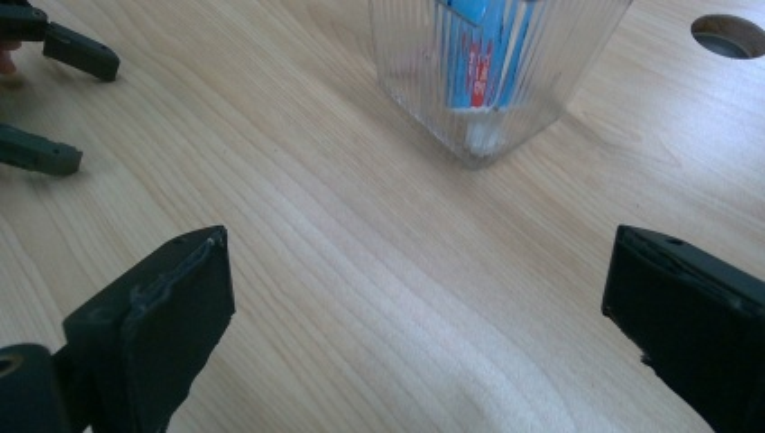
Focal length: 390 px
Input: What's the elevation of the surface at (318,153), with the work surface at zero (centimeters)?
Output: 0.0
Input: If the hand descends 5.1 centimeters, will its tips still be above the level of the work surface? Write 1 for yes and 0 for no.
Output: 1
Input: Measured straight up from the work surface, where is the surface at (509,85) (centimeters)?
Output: 6.2
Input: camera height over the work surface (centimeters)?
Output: 18.7
